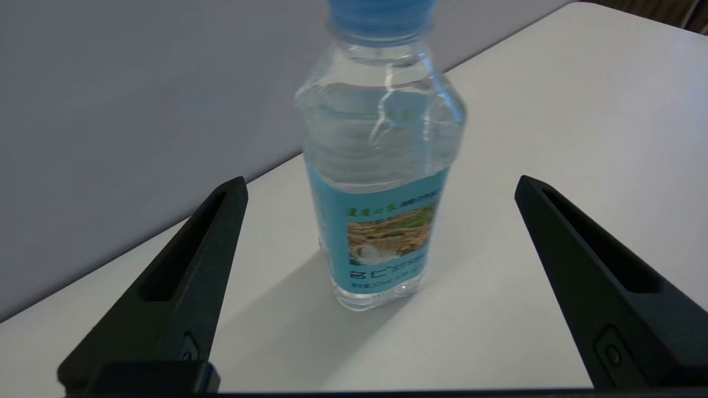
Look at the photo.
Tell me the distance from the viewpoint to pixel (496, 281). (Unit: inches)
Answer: 8.7 inches
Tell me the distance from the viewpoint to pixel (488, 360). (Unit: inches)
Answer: 7.6 inches
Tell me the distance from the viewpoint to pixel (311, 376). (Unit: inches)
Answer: 7.4 inches
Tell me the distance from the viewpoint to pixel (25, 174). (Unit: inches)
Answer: 6.9 inches
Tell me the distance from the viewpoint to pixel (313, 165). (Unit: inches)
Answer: 5.3 inches
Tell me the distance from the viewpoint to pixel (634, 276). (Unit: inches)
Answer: 3.1 inches
